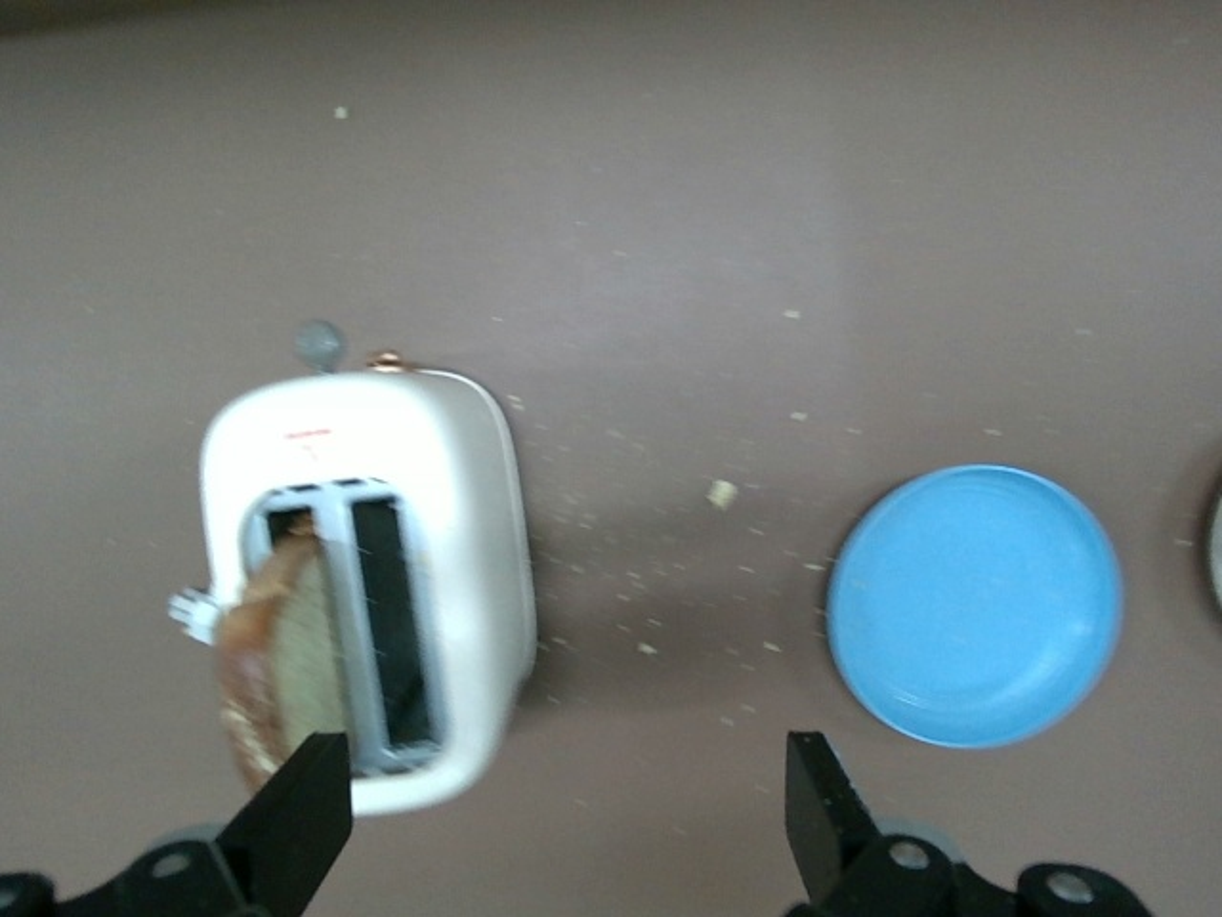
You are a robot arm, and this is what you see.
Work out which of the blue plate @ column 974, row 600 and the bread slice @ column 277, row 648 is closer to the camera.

The nearer one is the bread slice.

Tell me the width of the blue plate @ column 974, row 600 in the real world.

About 20.2 cm.

